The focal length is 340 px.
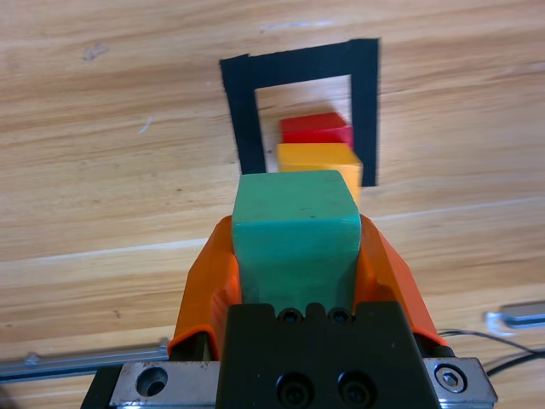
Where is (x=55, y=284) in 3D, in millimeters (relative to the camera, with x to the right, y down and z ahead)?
(-190, 68, 292)

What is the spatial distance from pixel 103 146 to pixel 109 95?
0.123 ft

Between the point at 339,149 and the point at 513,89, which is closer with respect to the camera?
the point at 339,149

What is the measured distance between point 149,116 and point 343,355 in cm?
21.1

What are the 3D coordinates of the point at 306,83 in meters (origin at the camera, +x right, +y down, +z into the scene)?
(0.023, -0.081, 0.221)

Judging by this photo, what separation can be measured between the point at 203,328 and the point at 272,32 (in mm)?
186

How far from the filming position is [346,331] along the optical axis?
0.068m

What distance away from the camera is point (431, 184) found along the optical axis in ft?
0.839

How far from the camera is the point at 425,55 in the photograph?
21.4 cm

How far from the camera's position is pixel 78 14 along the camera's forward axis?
19.9 cm

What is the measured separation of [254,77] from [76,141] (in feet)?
0.438

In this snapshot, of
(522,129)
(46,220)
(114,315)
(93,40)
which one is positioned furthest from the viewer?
(114,315)

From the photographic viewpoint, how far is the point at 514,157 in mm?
247

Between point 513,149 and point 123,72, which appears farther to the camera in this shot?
point 513,149

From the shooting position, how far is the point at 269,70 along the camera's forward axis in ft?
0.710

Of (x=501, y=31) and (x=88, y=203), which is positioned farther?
(x=88, y=203)

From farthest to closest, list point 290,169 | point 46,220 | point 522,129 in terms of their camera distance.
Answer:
point 46,220
point 522,129
point 290,169

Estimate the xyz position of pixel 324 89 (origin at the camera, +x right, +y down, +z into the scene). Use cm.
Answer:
(3.5, -7.9, 22.2)

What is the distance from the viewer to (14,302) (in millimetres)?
300

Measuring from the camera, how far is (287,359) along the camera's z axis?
0.211 ft

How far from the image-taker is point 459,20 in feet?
0.673

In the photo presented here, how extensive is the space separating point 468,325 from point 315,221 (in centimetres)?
30.8

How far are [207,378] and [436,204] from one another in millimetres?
243
